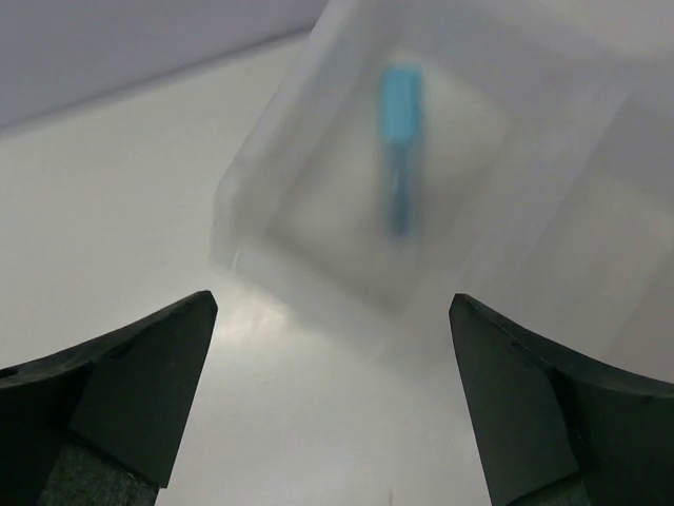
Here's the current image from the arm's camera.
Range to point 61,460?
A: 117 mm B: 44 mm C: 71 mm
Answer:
C
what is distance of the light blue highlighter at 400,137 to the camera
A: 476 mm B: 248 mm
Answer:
B
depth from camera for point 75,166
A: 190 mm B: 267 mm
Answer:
B
